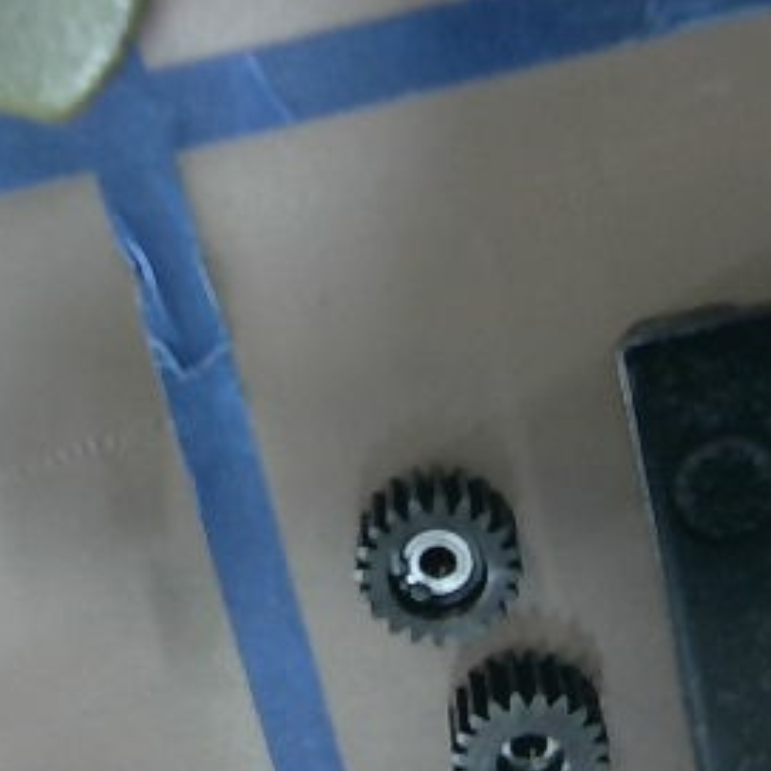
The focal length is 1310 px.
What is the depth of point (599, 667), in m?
0.186
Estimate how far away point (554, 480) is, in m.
0.176
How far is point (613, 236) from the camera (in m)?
0.165
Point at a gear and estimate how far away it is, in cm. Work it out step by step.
Position in the image: (531, 746)
Endpoints: (450, 742), (606, 729)
Span in the image = √((606 − 450)² + (742 − 729)²) = 157 px
Real span ≈ 2.1 cm
Depth = focal length × real span ÷ span in the image = 1310 × 2.1 ÷ 157 = 17.5 cm
